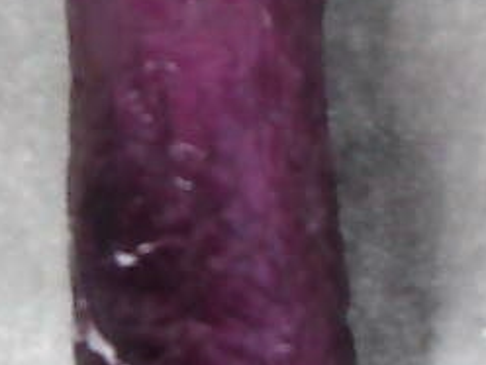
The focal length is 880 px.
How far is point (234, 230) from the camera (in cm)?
12.4
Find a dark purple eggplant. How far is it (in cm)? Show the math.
Position in the image: (208, 273)
Opposite edges: (73, 250), (337, 233)
Apparent size = √((337 − 73)² + (250 − 233)²) = 265 px
True size ≈ 4.0 cm
Distance from the camera = focal length × true size / apparent size = 880 × 4.0 / 265 = 13.3 cm
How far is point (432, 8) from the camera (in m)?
0.141
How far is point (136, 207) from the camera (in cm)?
12.1
